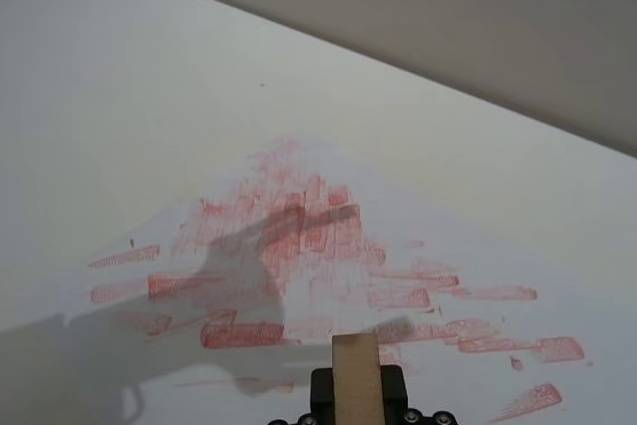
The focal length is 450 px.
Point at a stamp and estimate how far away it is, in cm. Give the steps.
Pixel: (358, 395)
Edge pixels: (333, 404), (384, 401)
Size in the image = sqrt((384 - 333)^2 + (404 - 401)^2) = 51 px
Real size: about 1.7 cm
Depth = focal length * real size / size in the image = 450 * 1.7 / 51 = 15.0 cm
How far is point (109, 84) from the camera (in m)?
0.371
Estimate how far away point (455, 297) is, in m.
0.235
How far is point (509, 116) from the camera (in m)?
0.329
